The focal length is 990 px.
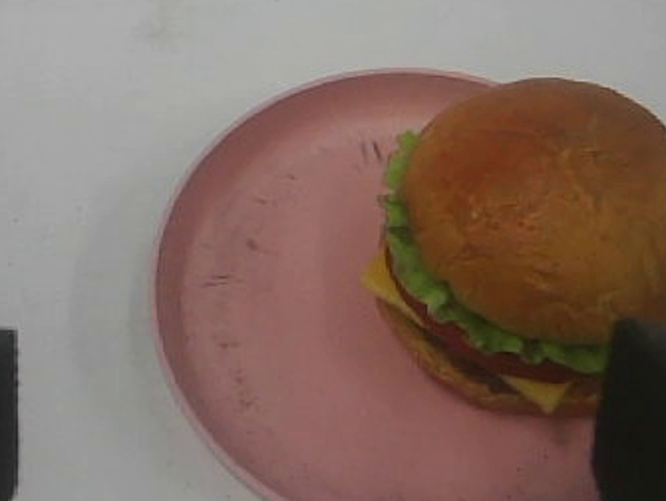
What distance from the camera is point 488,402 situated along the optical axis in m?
0.359

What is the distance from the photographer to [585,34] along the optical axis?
0.493 meters

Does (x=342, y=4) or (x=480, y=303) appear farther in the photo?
(x=342, y=4)

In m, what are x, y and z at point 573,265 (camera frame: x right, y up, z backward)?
(0.072, -0.004, -0.302)

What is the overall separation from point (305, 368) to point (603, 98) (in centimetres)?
14.5

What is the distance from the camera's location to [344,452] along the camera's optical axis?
0.358 m

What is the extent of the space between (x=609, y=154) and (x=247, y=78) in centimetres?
21.0

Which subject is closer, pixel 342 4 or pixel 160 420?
pixel 160 420

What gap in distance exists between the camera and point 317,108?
42.9 cm

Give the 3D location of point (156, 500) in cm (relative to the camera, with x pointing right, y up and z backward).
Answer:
(-6.1, -8.5, -35.3)

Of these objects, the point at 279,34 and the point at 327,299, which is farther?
the point at 279,34

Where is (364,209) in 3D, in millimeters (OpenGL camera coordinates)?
(13, 17, -416)

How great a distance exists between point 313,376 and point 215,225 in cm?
7.6

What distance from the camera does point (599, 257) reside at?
11.82 inches

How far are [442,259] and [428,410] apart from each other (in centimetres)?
7.4

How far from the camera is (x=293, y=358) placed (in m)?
0.378

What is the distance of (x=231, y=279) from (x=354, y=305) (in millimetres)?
50

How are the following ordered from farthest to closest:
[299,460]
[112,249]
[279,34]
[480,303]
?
[279,34], [112,249], [299,460], [480,303]

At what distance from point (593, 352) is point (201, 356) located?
141 mm

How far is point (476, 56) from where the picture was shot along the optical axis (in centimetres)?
48.1

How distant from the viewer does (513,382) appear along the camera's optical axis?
0.339 meters

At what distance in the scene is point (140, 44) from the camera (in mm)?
477

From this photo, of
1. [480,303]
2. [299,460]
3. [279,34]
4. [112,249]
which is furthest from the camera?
[279,34]
